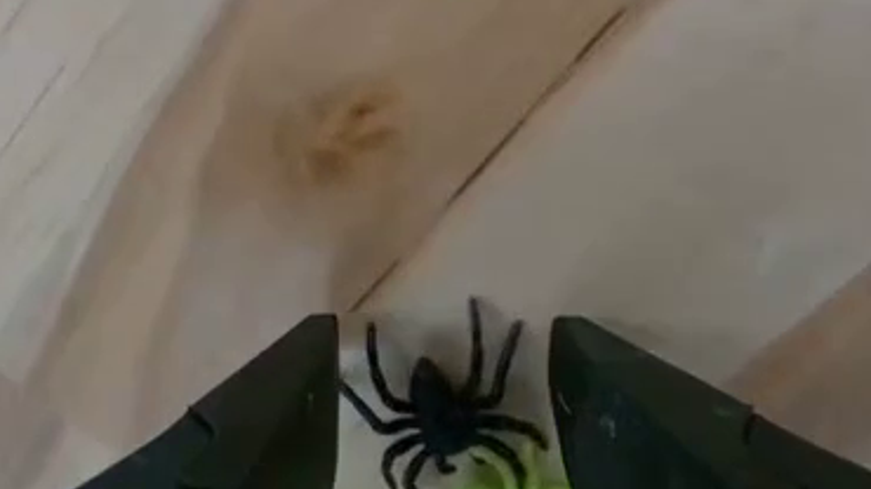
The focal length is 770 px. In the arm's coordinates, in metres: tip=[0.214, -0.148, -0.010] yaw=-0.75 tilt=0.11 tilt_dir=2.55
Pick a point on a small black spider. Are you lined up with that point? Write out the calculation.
Small black spider: at (448, 421)
Spot straight below the gripper: (449, 345)
Error right in the image ≈ 0.000 m
Error up in the image ≈ -0.012 m
Image right, in the arm's axes = (cos(yaw), sin(yaw)) = (cos(-0.75), sin(-0.75)) = (0.732, -0.682)
Image up, in the arm's axes = (-sin(yaw), cos(yaw)) = (0.682, 0.732)
Move = error right × image right + error up × image up = 0.000 × (0.732, -0.682) + (-0.012) × (0.682, 0.732) = (-0.008, -0.009) m
Target = tip + move = (0.214, -0.148) + (-0.008, -0.009) = (0.206, -0.157) m
Distance to move = √((-0.008)² + (-0.009)²) = 0.012 m
Lined up (within 0.02 m)? 0.012 < 0.02, so yes
